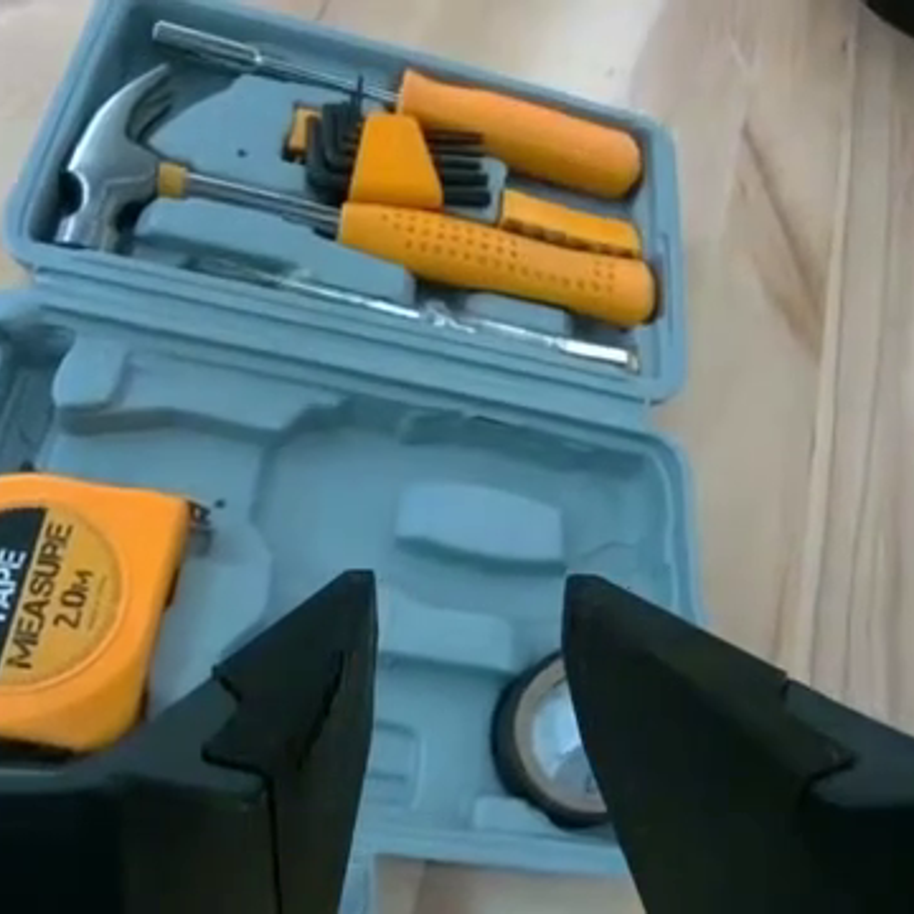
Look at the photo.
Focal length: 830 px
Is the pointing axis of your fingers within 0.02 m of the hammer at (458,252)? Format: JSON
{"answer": false}
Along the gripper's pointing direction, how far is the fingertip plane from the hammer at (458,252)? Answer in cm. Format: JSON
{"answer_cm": 17}
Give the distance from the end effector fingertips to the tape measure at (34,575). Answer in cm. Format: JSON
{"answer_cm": 12}
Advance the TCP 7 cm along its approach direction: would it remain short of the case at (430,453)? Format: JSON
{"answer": true}
